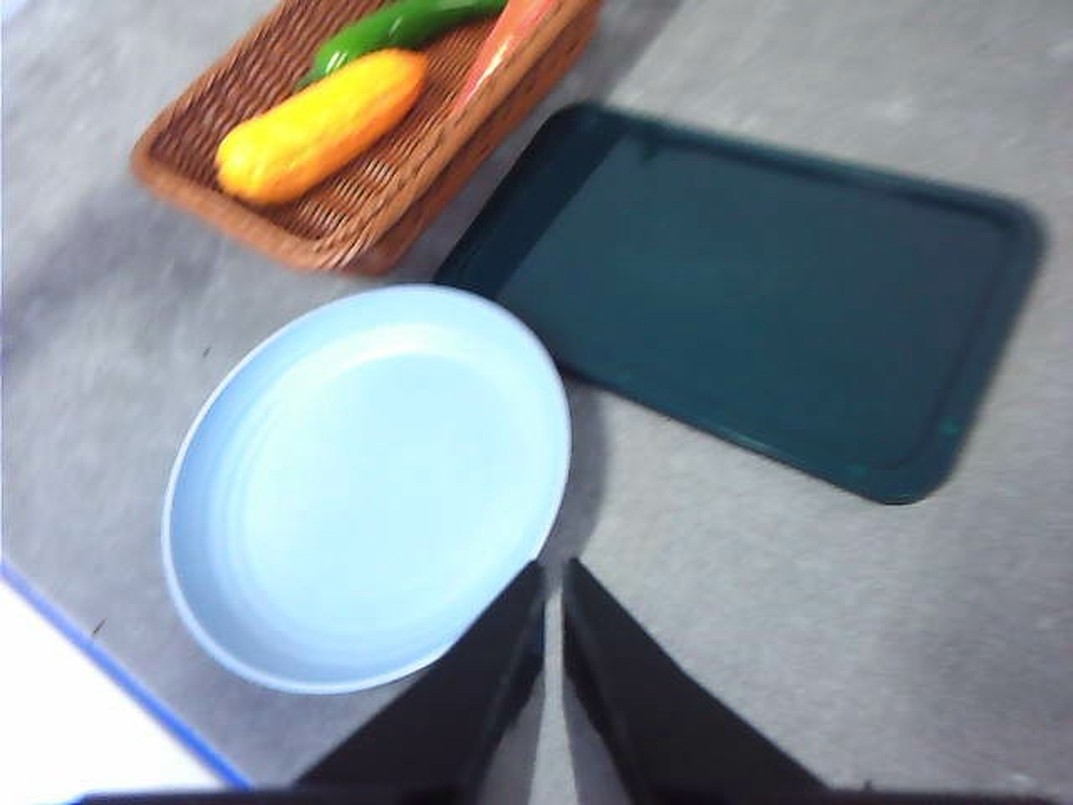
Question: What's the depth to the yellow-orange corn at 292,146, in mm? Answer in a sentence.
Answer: From the viewpoint of this photo, the yellow-orange corn at 292,146 is 425 mm away.

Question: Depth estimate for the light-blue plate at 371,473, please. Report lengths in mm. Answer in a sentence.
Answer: From the viewpoint of this photo, the light-blue plate at 371,473 is 374 mm away.

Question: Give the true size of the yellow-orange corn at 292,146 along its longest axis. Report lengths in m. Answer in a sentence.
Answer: The longest side of the yellow-orange corn at 292,146 is approximately 0.142 m.

